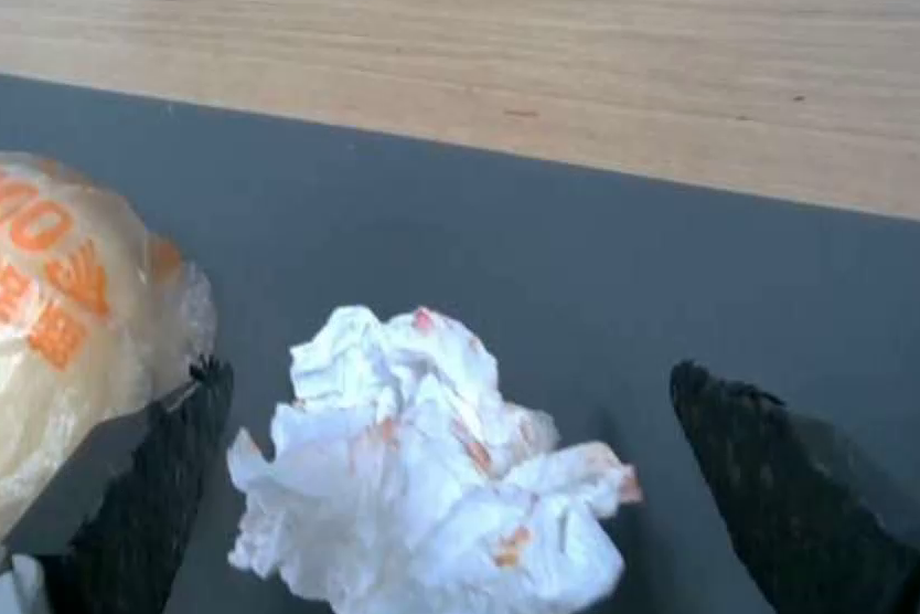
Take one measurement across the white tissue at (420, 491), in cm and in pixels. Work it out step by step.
True size ≈ 7.4 cm
Opposite edges: (284, 404), (592, 602)
Size in pixels = √((592 − 284)² + (602 − 404)²) = 366 px
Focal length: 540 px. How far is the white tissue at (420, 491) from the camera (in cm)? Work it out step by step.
Depth = focal length × true size ÷ size in pixels = 540 × 7.4 ÷ 366 = 10.9 cm
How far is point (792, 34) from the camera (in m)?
0.228
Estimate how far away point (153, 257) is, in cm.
14.3
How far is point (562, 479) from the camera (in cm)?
10.7
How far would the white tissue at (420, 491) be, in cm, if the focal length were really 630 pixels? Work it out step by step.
Depth = focal length × true size ÷ size in pixels = 630 × 7.4 ÷ 366 = 12.7 cm
